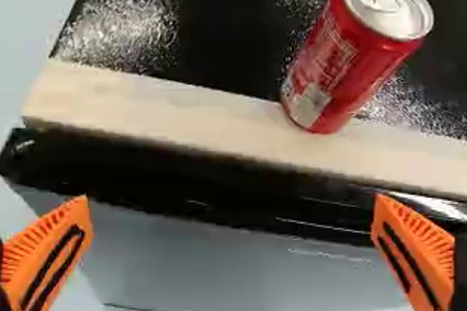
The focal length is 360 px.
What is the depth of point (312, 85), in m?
0.23
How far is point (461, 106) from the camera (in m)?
0.32
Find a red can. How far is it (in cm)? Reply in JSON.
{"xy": [375, 20], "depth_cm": 18.8}
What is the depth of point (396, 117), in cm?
29.5
